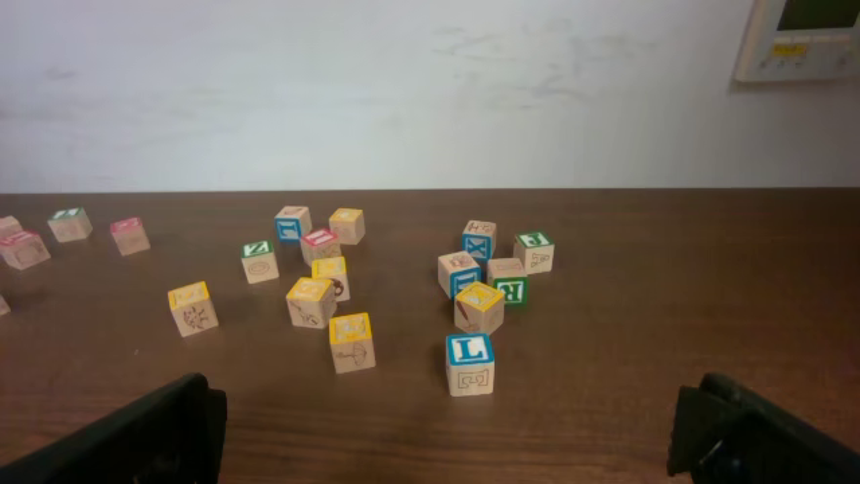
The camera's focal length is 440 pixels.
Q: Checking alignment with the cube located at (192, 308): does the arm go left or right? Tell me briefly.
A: Looks like left.
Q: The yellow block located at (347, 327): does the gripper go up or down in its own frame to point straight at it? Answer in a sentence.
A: It's down in the gripper's frame.
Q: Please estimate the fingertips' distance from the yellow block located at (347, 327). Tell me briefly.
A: About 0.247 metres straight-line.
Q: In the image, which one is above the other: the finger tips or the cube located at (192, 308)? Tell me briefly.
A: The cube located at (192, 308) appears above the finger tips in the image.
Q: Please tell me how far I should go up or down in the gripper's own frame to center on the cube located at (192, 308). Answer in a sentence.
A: It's 0.137 metres down.
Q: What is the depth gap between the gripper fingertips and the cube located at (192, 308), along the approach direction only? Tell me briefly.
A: Around 0.242 metres to go.
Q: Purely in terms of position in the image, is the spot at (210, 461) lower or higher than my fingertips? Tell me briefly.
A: The spot at (210, 461) is lower in the image.
